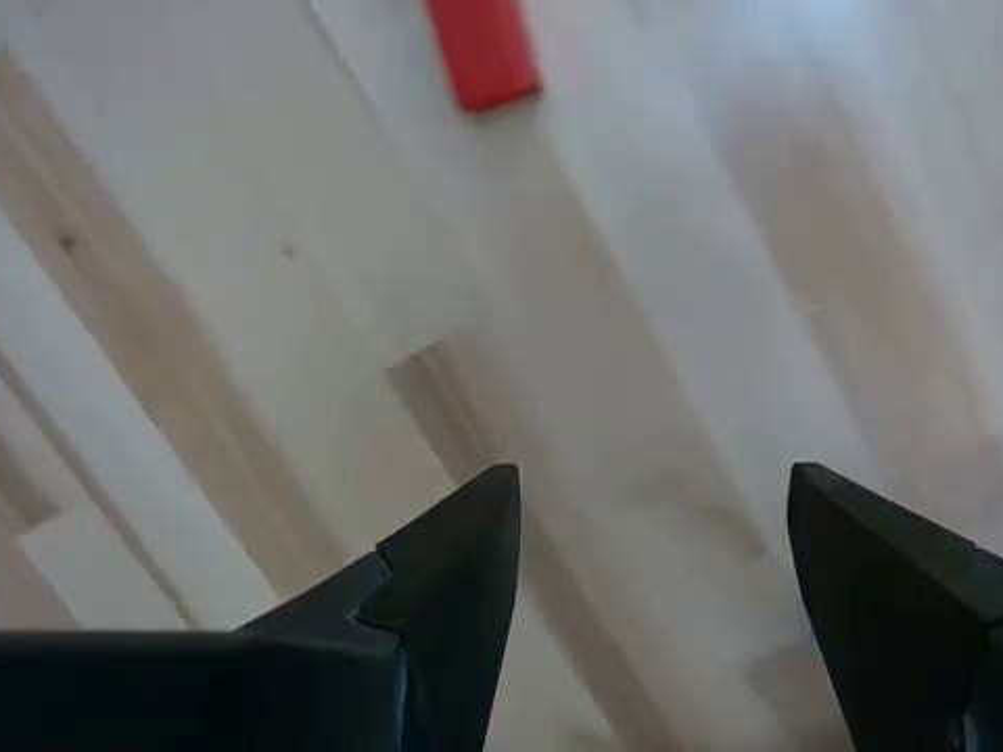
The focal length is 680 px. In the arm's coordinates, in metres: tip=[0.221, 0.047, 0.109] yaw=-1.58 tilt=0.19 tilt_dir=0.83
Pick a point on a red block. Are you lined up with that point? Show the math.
Red block: at (481, 49)
Where the gripper would land: (666, 355)
Offset right in the picture: about -0.053 m
Offset up in the picture: about 0.089 m
Picture right, in the arm's axes = (cos(yaw), sin(yaw)) = (cos(-1.58), sin(-1.58)) = (-0.009, -1.000)
Picture up, in the arm's axes = (-sin(yaw), cos(yaw)) = (1.000, -0.009)
Move = offset right * picture right + offset up * picture up = -0.053 * (-0.009, -1.000) + 0.089 * (1.000, -0.009) = (0.089, 0.052) m
Goal = tip + move = (0.221, 0.047) + (0.089, 0.052) = (0.310, 0.099) m
Length of the move = sqrt(0.089^2 + 0.052^2) = 0.103 m
Lined up (within 0.02 m)? 0.103 >= 0.02, so no
